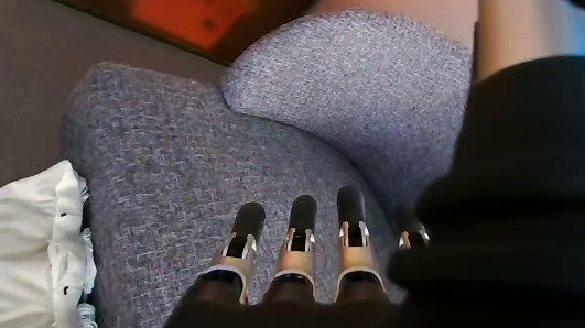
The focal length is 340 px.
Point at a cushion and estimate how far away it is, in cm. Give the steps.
Pixel: (375, 84)
Endpoints: (325, 139), (405, 18)
Size in pixels = sqrt((405 - 325)**2 + (139 - 18)**2) = 145 px
Physical size ~ 29.9 cm
Depth = focal length * physical size / size in pixels = 340 * 29.9 / 145 = 70.1 cm
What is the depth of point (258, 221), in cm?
12.6
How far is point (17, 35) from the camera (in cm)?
79.8
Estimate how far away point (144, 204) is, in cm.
37.6
